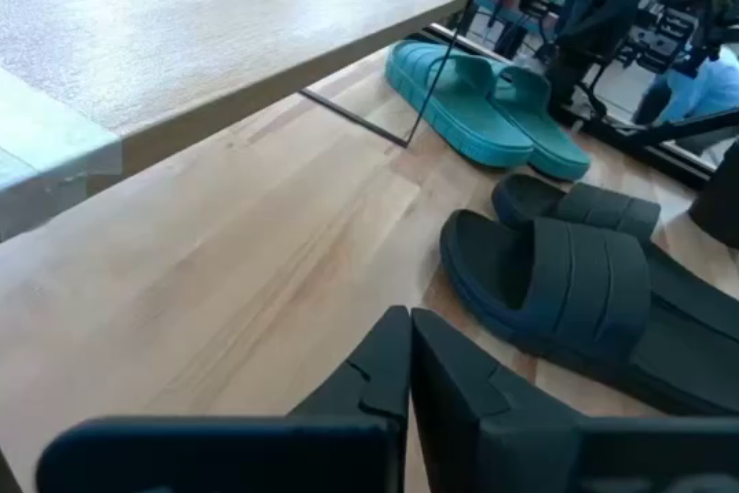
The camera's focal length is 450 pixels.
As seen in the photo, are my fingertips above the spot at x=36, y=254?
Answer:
No.
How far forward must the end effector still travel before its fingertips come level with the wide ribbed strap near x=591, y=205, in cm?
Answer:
About 27.4 cm.
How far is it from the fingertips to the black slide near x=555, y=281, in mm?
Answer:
I estimate 197 mm.
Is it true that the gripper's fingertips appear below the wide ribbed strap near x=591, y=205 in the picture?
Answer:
Yes.
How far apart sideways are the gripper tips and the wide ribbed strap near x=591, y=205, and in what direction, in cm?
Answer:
Something like 17.2 cm right.
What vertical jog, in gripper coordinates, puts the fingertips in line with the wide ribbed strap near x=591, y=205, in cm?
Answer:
Move the gripper 3.6 cm down.
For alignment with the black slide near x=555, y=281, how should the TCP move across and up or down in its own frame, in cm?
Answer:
Shift 10.1 cm right and 5.6 cm down.
